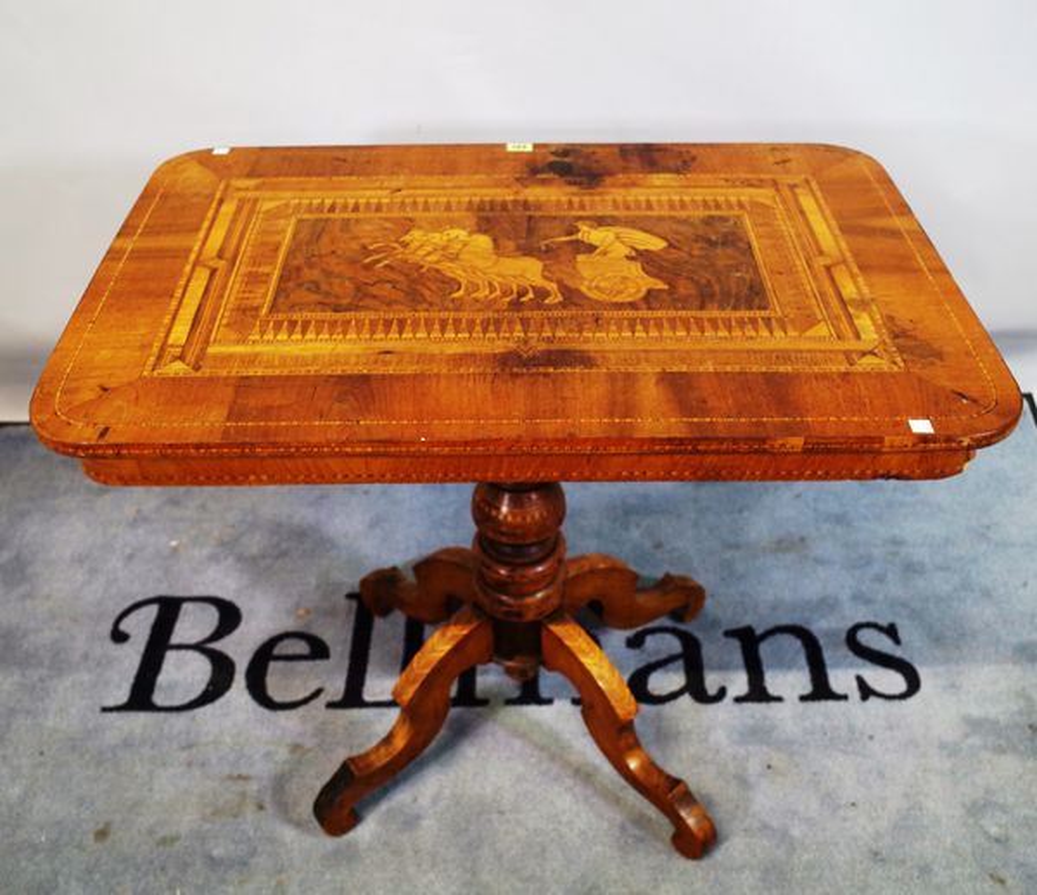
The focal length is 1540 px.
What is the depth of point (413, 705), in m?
1.747
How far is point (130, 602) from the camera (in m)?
2.044
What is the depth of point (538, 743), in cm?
186.8
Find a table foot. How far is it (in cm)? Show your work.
Position in the image: (621, 731)
Endpoints: (548, 619), (704, 852)
Size in pixels = √((704 - 548)² + (852 - 619)²) = 280 px
True size ≈ 31.8 cm
Distance from the camera = focal length · true size / size in pixels = 1540 · 31.8 / 280 = 174.9 cm
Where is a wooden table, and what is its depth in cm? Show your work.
Position in the image: (522, 367)
Endpoints: (45, 374), (999, 367)
Size in pixels = √((999 - 45)² + (374 - 367)²) = 954 px
True size ≈ 96.7 cm
Distance from the camera = focal length · true size / size in pixels = 1540 · 96.7 / 954 = 156.1 cm
